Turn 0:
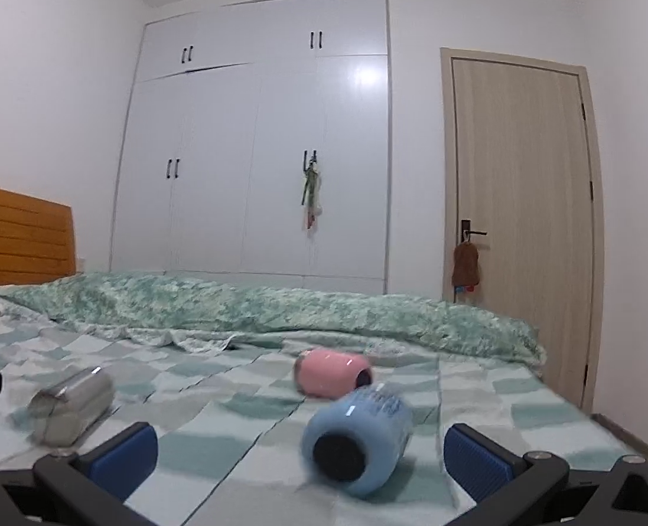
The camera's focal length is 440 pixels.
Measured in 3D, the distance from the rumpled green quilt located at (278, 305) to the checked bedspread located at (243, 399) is 58.6 cm.
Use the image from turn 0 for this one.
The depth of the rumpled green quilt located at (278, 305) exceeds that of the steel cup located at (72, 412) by 82.5 cm.
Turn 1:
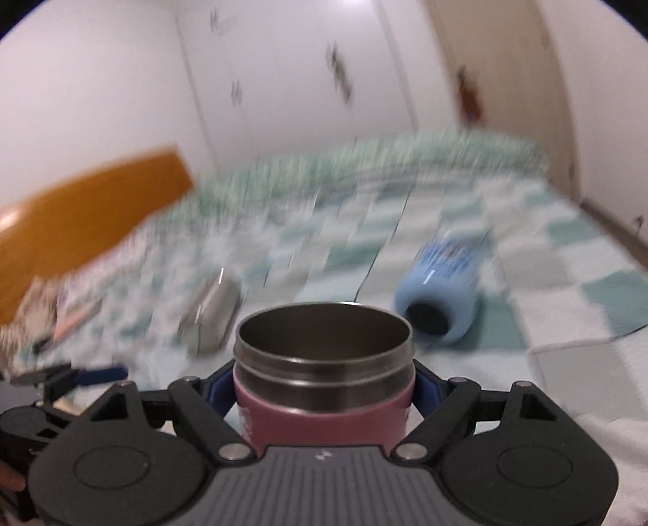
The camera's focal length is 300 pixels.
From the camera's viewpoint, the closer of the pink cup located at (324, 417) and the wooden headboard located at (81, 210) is the pink cup.
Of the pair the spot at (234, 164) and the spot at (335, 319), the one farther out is the spot at (234, 164).
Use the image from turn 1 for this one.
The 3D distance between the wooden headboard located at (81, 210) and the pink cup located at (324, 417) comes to 180.9 cm.
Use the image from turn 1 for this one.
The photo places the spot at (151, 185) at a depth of 169.1 cm.
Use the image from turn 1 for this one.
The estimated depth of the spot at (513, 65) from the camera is 129.4 cm.
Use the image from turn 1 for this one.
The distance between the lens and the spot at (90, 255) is 125.0 cm.
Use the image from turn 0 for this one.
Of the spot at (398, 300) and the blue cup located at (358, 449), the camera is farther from the spot at (398, 300).
